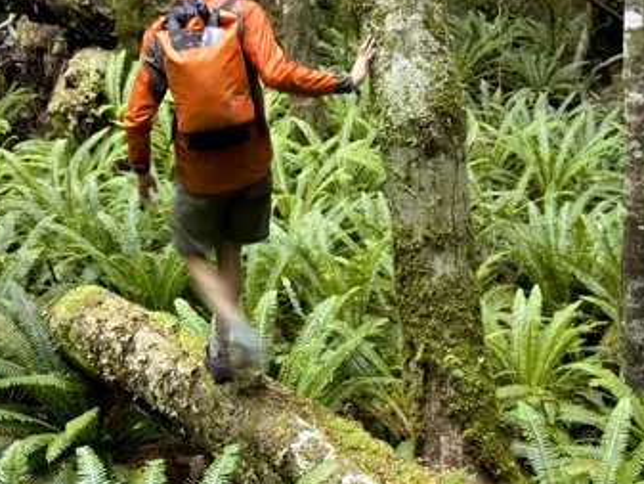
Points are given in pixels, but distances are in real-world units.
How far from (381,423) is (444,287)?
4.13 ft

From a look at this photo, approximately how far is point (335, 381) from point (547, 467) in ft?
4.67

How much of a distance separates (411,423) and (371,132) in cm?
560

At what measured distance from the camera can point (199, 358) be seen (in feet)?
13.7

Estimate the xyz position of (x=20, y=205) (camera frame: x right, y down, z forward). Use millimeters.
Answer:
(-2280, -246, 7418)

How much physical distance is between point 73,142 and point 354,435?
7.16 m

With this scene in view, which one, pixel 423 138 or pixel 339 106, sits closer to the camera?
pixel 423 138

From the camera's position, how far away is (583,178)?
27.4 ft

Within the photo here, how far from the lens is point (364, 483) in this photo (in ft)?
10.7

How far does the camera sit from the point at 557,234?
667 cm

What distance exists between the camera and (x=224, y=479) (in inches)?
126

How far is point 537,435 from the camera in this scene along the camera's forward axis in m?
3.90

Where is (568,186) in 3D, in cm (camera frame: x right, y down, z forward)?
(223, -49, 837)

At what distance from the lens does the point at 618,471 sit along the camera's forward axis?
3.89m

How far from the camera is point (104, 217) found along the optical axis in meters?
6.54

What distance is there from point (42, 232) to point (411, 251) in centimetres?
375

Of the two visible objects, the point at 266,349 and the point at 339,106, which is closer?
the point at 266,349

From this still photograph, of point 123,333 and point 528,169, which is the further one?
point 528,169

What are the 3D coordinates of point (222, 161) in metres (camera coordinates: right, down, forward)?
(-0.41, -0.32, 4.01)

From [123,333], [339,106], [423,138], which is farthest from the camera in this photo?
[339,106]

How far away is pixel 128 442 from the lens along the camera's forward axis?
4836mm

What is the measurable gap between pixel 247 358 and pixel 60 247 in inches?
115

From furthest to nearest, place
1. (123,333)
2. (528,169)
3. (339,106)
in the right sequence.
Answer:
(339,106), (528,169), (123,333)
